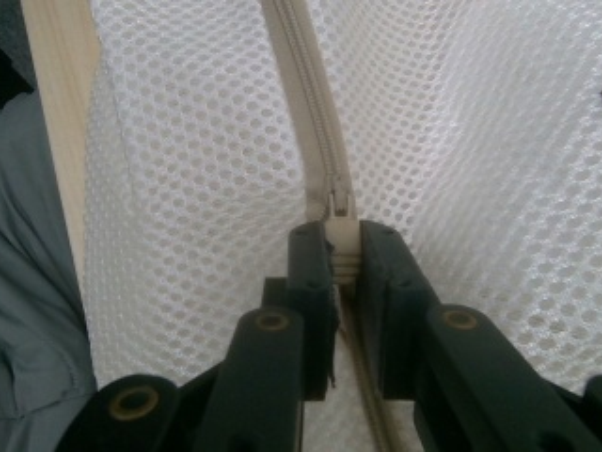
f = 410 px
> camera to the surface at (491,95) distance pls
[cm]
13.0
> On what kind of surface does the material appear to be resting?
A light wooden surface
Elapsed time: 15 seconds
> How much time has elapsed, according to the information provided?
15 seconds
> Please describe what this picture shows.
A dark two-fingered gripper is holding the pull of a beige zip on a piece of white mesh fabric, with grey cloth visible at the left edge.
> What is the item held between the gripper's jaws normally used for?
It is normally used to open and close a fastening.
